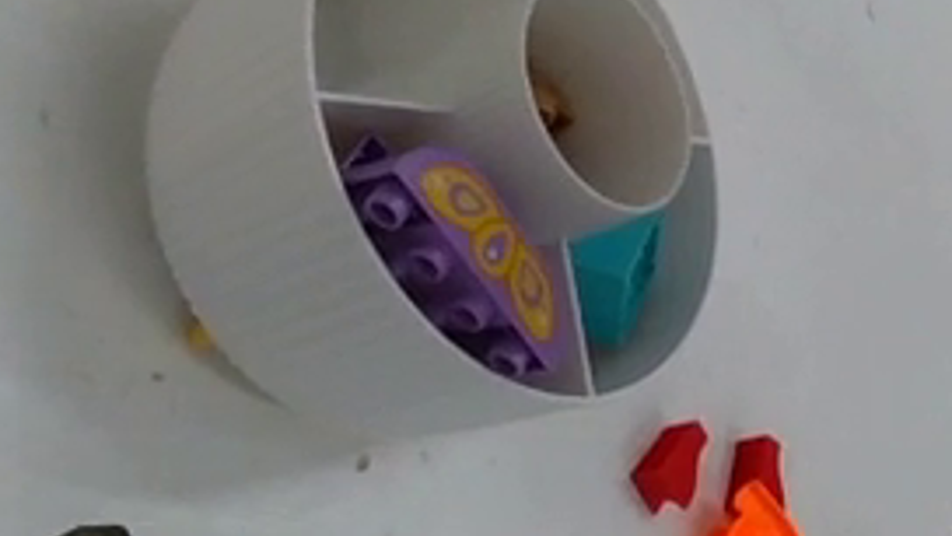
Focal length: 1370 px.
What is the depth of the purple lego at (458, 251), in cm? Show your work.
Physical size ~ 2.8 cm
Edge pixels: (406, 289), (506, 218)
Apparent size = sqrt((506 - 406)**2 + (289 - 218)**2) = 123 px
Distance from the camera = focal length * physical size / apparent size = 1370 * 2.8 / 123 = 31.2 cm
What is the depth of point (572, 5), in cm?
34.5
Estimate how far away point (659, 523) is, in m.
0.505
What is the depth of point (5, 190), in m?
0.341
